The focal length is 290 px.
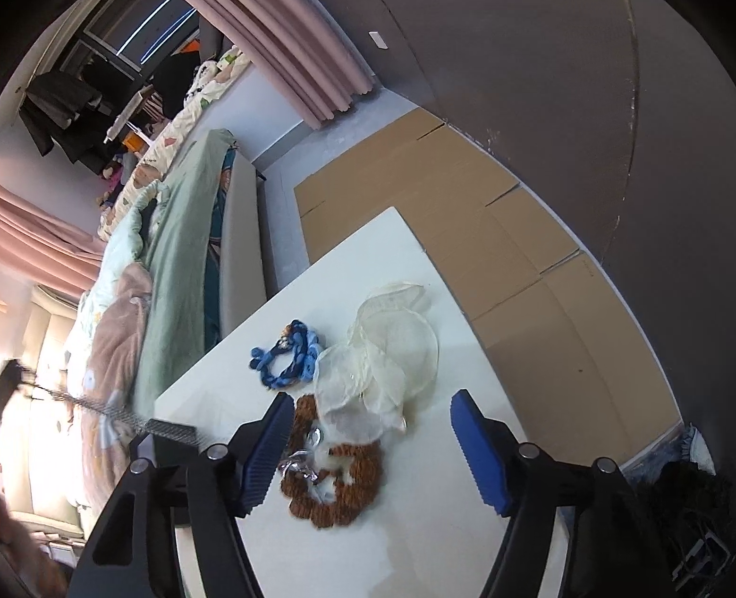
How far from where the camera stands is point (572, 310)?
0.503 m

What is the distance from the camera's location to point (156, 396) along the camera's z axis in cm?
37.0

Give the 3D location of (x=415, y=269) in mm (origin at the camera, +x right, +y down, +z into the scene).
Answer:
(33, -20, 199)

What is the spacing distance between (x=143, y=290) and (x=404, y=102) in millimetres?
1294

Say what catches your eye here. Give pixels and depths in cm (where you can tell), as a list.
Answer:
- desk (447, 538): 11.7 cm
- brown bead bracelet (345, 508)

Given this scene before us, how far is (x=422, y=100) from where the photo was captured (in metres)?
0.968

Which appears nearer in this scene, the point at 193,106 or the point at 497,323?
the point at 497,323

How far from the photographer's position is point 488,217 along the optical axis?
693 millimetres

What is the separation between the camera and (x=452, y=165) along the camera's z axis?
0.829 metres

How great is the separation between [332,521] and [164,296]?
568 mm

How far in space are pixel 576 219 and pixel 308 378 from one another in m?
0.645

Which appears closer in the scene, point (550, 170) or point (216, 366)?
point (216, 366)

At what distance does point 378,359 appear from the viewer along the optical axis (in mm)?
161

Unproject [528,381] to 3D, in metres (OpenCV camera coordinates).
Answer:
(0.322, 0.162, 0.502)

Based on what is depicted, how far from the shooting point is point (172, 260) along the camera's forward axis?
0.572 meters

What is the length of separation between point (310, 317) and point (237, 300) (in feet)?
1.825

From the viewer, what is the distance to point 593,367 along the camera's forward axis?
1.439ft

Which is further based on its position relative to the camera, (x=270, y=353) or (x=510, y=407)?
(x=270, y=353)
